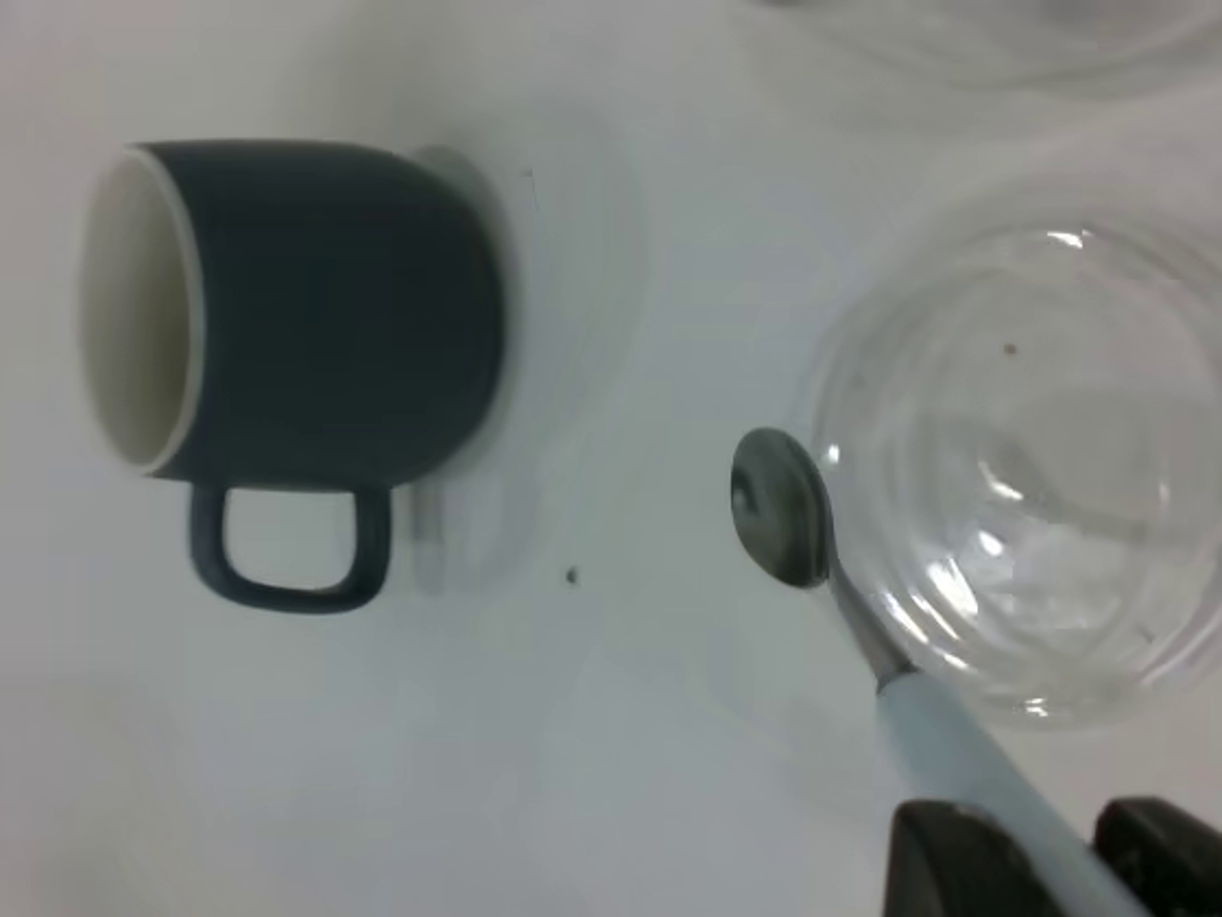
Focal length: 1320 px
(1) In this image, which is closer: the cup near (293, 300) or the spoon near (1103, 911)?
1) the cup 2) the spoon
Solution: 2)
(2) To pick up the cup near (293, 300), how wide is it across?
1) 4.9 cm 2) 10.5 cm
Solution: 2)
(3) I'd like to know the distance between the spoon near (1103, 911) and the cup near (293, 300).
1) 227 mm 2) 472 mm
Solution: 1)
